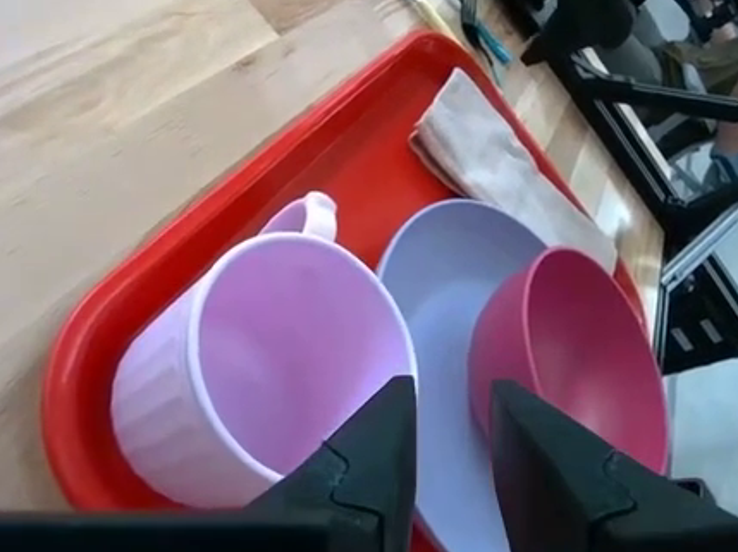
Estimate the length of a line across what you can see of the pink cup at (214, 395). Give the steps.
Real size ~ 10.7 cm
Opposite edges: (130, 462), (371, 273)
Size in the image = sqrt((371 - 130)**2 + (462 - 273)**2) = 306 px
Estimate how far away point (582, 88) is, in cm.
68.5
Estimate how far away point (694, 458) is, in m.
2.828
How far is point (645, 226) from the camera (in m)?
0.721
